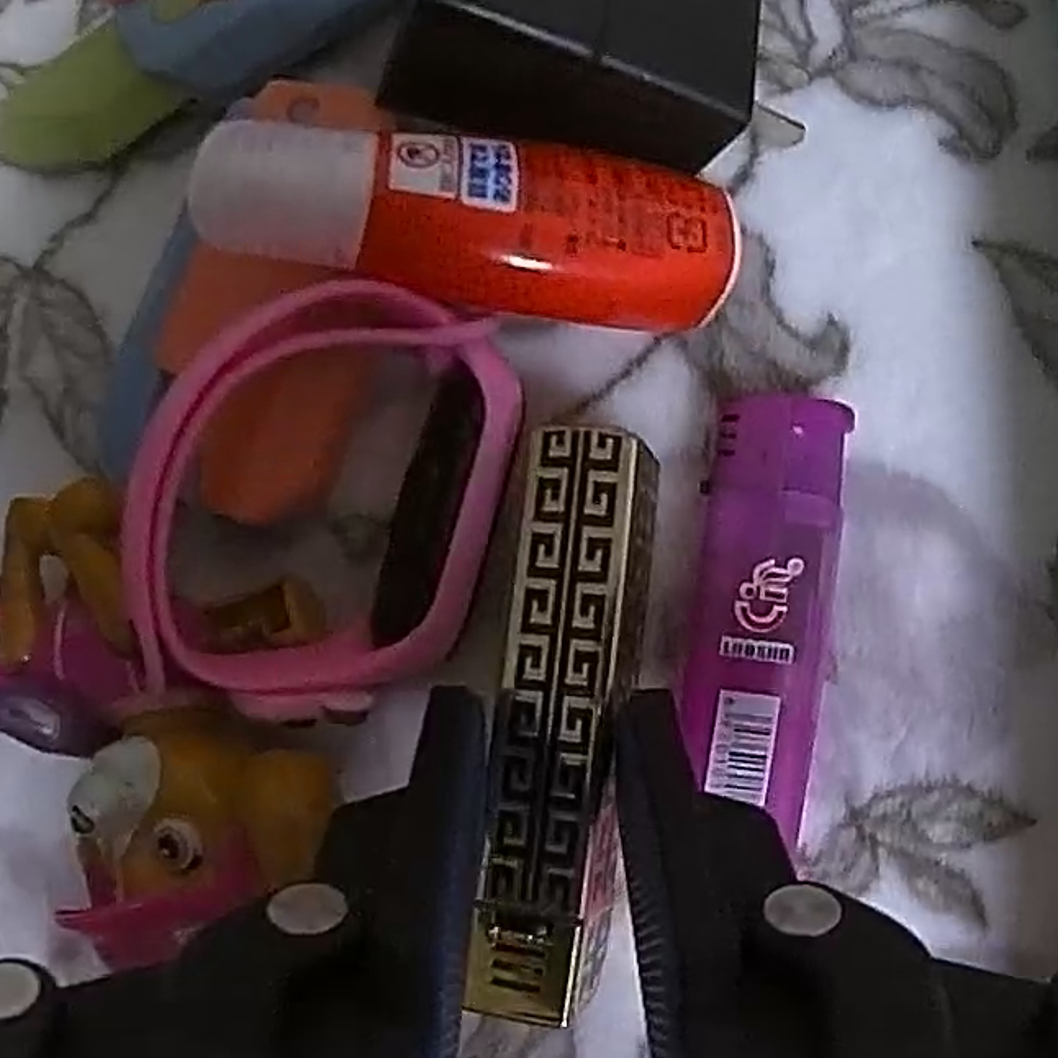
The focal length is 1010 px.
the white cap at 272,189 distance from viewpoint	12.7 centimetres.
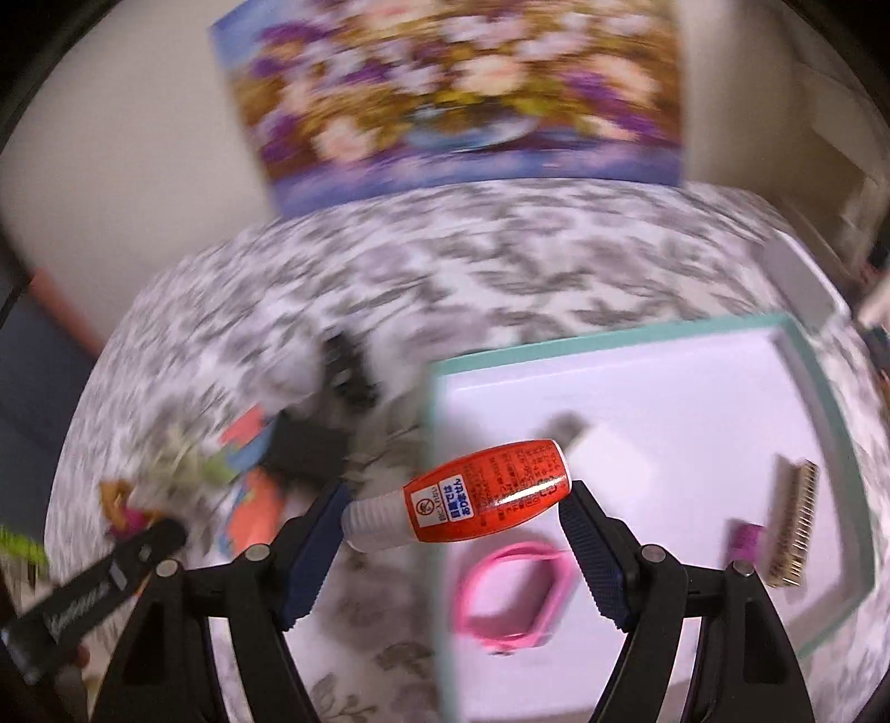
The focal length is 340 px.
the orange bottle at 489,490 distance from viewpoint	10.1 centimetres.
